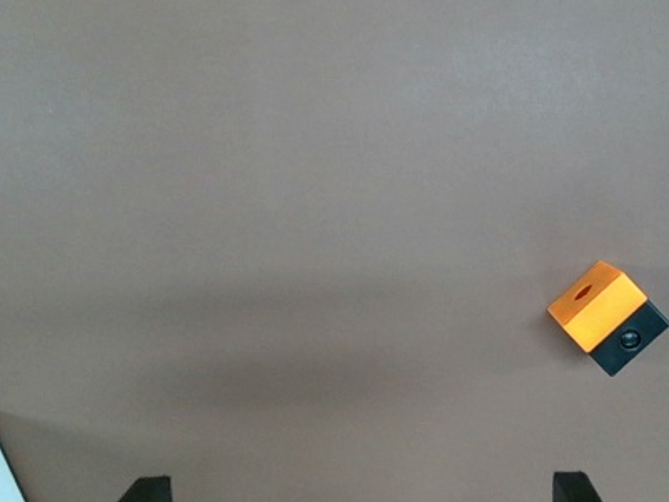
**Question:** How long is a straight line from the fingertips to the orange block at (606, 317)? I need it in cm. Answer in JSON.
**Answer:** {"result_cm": 44.4}

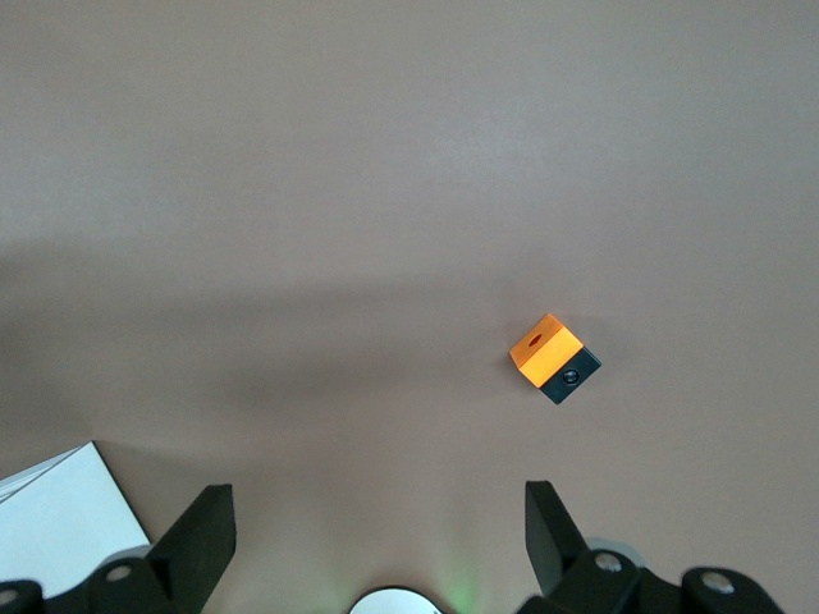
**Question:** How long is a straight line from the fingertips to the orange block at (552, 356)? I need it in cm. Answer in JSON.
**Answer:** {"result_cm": 43.7}

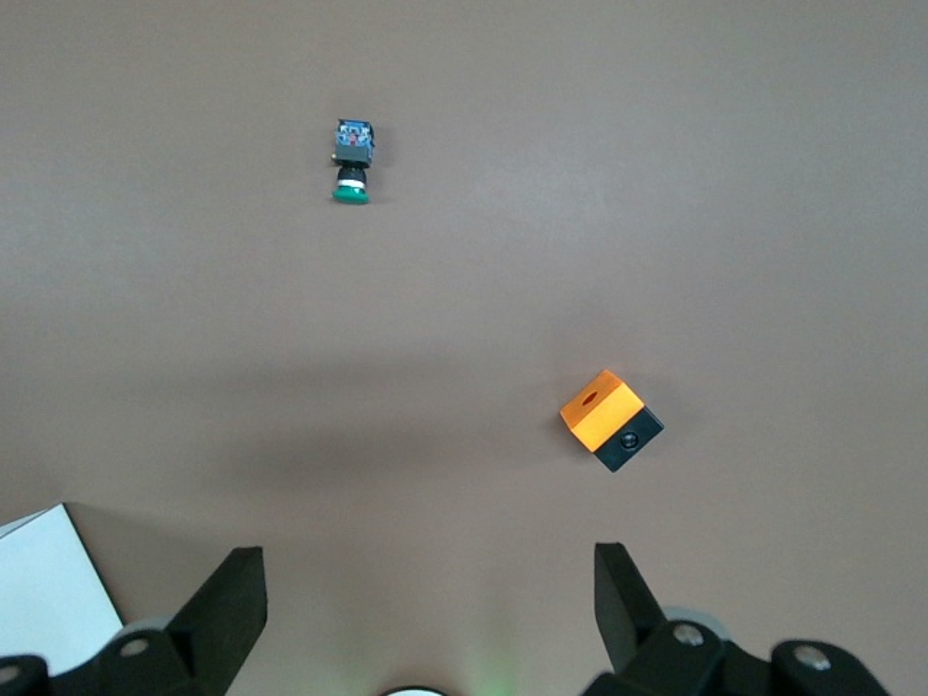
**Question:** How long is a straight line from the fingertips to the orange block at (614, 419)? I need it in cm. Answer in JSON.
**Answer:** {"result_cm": 42.9}

